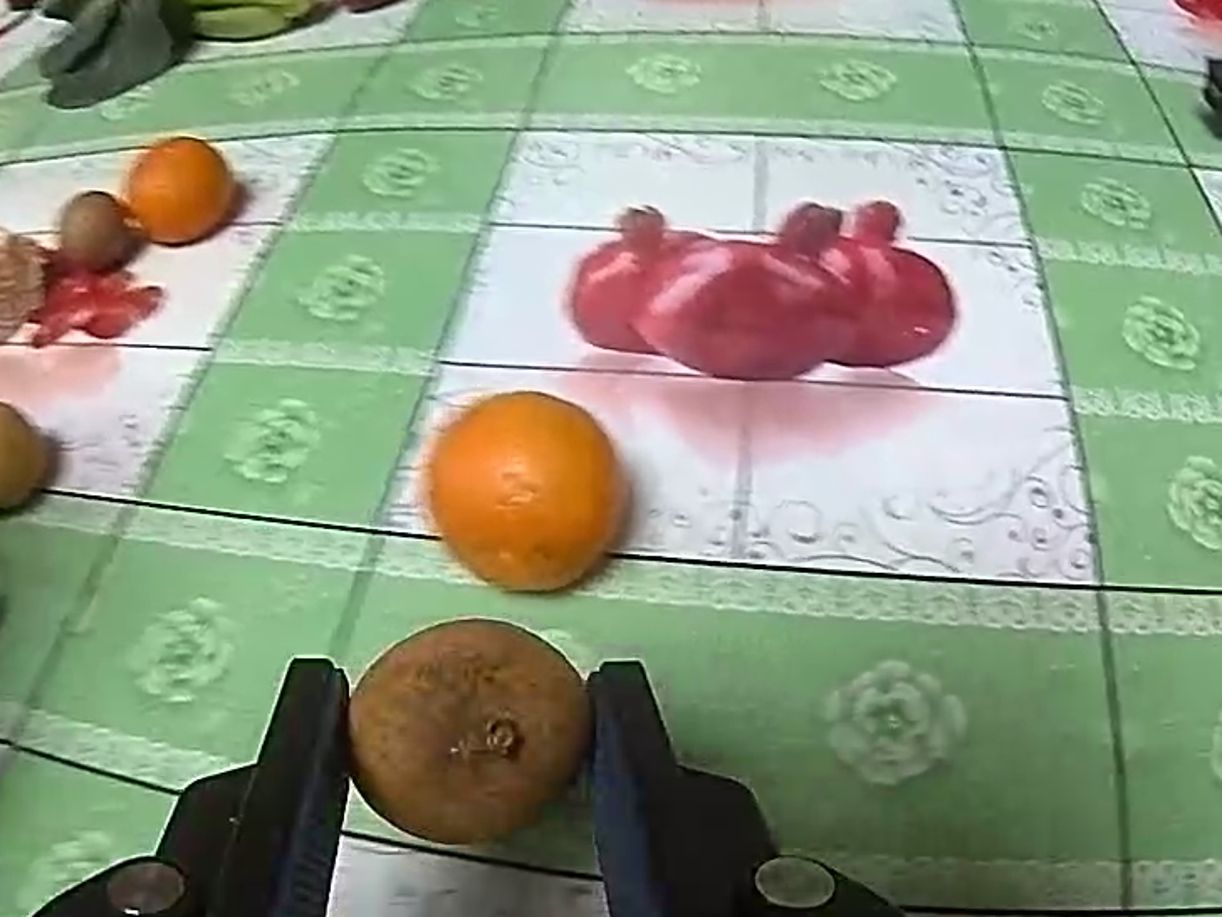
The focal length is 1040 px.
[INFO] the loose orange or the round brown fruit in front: round brown fruit
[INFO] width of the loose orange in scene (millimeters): 33
